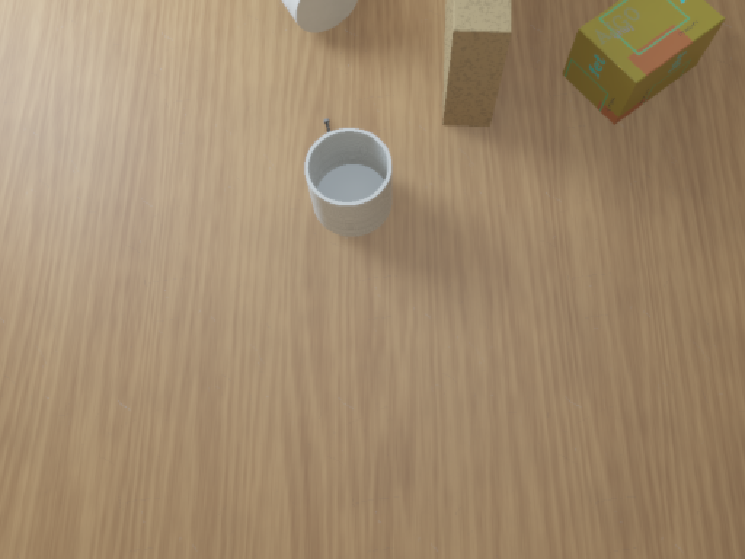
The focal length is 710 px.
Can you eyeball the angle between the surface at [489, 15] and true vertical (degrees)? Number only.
90
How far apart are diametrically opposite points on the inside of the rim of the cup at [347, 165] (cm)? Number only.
6.0
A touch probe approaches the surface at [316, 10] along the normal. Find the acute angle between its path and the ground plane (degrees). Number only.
0
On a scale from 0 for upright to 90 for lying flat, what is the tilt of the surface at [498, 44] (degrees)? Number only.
0
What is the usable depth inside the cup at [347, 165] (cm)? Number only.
5.2
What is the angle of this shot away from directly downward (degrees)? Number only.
20
